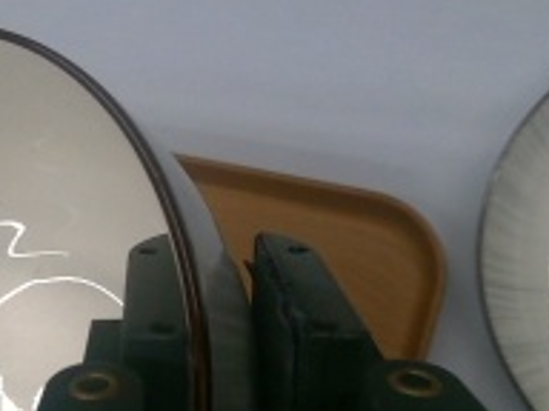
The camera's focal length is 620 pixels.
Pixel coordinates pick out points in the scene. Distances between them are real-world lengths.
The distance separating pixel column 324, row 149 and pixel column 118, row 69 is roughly 4.9 in.
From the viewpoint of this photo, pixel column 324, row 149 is 11.3 in away.
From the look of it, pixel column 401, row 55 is 11.6 in from the camera.
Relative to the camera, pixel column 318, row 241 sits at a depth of 10.6 in.
